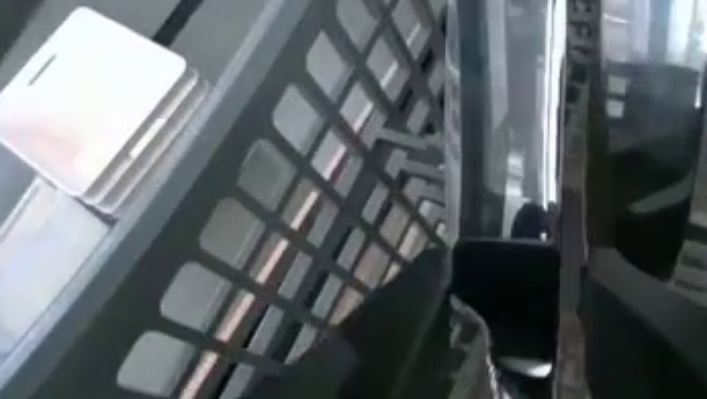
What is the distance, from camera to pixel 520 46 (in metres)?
0.094

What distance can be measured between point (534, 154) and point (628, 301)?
2.6 cm

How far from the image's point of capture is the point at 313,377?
6.7 centimetres

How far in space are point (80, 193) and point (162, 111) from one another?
193mm

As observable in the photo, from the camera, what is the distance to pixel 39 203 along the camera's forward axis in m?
1.478

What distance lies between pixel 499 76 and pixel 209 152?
0.203 ft

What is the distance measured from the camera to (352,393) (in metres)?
0.062

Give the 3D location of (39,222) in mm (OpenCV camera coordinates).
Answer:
(-586, 40, 1330)

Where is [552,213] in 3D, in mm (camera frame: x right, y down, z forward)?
(30, 2, 96)

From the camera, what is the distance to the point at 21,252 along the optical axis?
130.9 centimetres

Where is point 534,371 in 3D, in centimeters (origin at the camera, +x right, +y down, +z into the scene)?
(2.6, 2.5, 9.5)

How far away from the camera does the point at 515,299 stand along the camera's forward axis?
9.4 centimetres

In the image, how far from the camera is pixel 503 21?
94 mm

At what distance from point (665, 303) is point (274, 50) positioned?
0.306 feet

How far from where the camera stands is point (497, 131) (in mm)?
96

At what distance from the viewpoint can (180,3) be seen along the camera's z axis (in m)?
1.686
